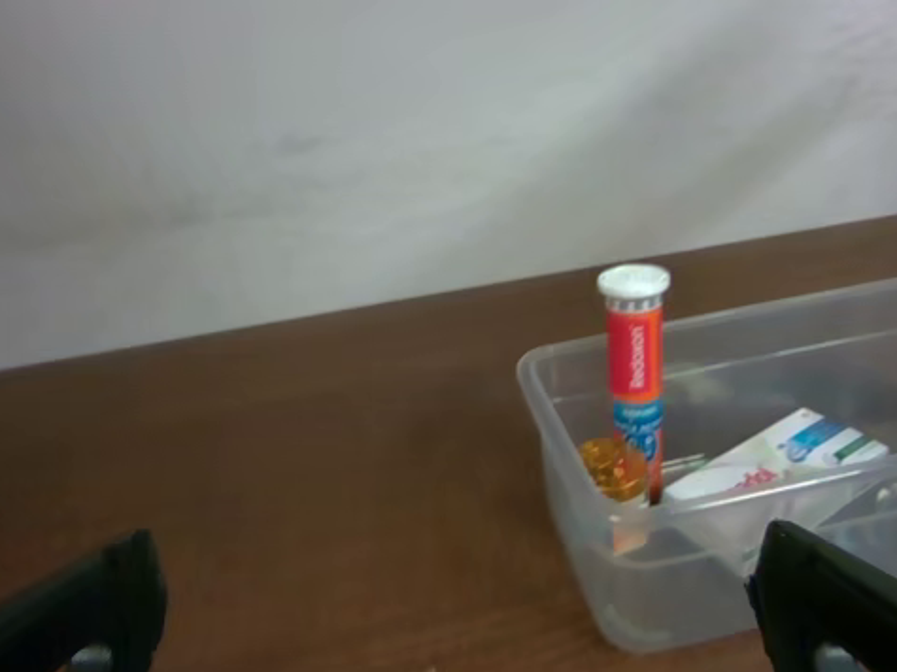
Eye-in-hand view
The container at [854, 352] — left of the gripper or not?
No

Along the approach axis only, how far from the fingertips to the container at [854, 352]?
Something like 26.0 cm.

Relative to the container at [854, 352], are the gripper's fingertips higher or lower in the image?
In the image, the gripper's fingertips appear lower than the container at [854, 352].

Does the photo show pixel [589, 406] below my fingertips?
No.

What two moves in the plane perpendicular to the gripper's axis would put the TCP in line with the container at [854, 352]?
Move 23.8 cm to the right and 9.7 cm down.

